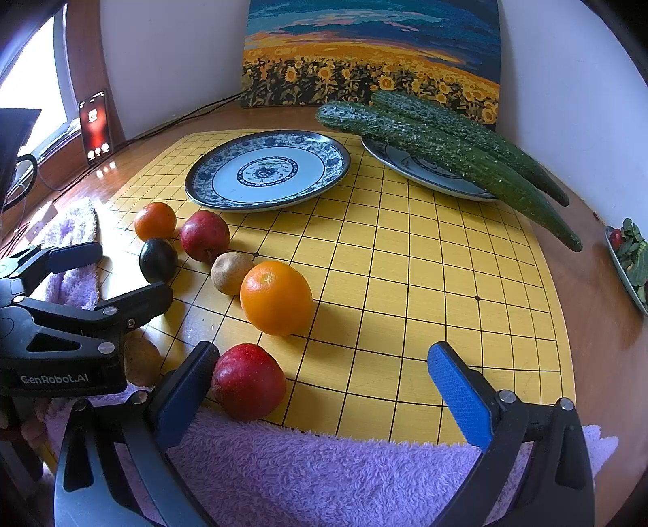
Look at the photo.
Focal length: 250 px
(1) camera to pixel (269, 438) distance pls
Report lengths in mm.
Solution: 78mm
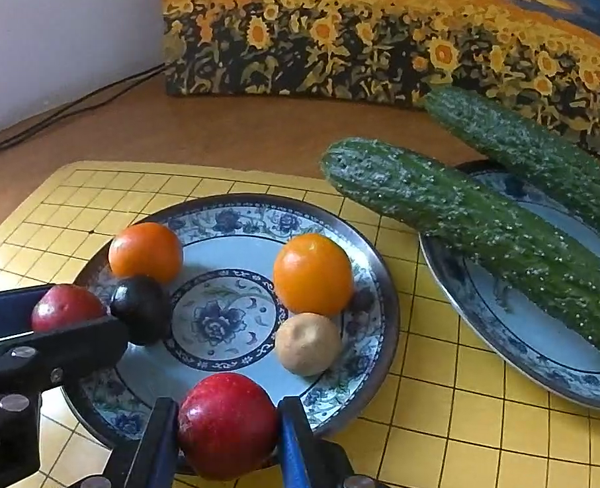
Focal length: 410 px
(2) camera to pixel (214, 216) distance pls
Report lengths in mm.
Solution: 216mm
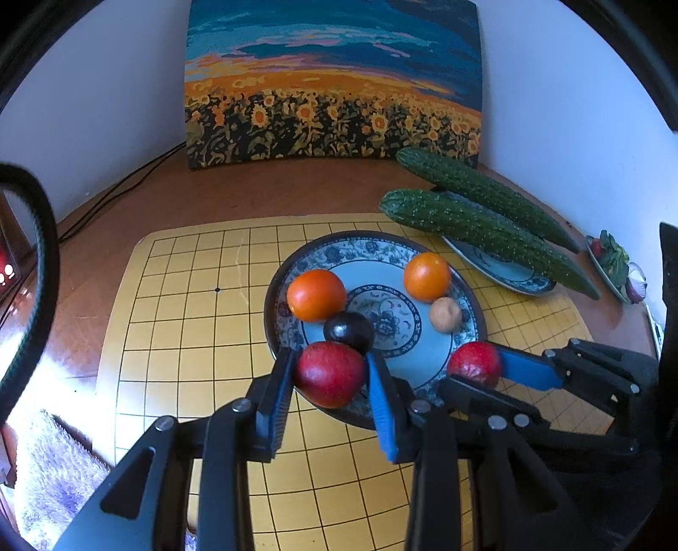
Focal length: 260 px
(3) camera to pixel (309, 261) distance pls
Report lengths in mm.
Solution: 185mm
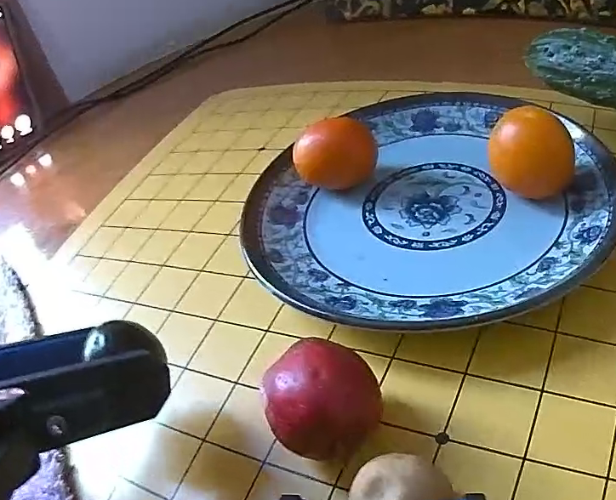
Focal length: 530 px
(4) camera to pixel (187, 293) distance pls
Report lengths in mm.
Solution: 211mm
